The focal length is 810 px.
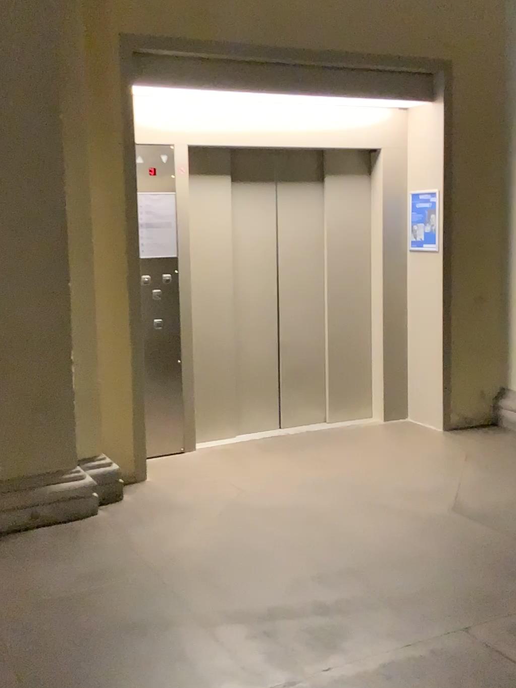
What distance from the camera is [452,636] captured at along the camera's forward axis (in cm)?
310

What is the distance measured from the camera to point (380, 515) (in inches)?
171

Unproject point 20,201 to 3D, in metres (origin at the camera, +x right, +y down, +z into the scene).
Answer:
(-1.23, -0.74, 4.13)

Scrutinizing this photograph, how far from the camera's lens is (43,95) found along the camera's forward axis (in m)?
4.14

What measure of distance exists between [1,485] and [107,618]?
4.29 ft

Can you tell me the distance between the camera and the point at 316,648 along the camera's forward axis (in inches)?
119

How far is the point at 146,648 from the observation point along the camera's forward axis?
9.91ft

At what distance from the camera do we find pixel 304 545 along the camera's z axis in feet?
13.0

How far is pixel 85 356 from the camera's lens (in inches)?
182

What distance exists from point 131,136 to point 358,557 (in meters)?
2.73

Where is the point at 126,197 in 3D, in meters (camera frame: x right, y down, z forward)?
(-0.78, -0.87, 4.75)

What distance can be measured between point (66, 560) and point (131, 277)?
1.75m

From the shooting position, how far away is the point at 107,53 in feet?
15.3

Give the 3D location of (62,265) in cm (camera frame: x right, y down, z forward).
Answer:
(-105, -42, 429)

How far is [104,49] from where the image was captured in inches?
183

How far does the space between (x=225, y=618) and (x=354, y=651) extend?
0.54 meters
